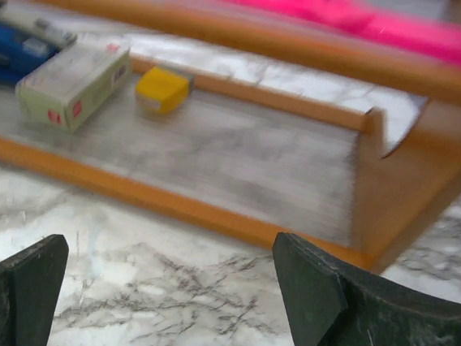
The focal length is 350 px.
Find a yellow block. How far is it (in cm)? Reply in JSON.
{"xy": [164, 88], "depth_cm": 33.9}
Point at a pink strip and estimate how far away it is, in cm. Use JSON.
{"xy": [424, 32], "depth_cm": 16.2}
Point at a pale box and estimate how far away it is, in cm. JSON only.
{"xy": [75, 81], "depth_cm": 31.1}
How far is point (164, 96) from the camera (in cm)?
33.2
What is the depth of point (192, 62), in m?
0.44
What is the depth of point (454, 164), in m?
0.16
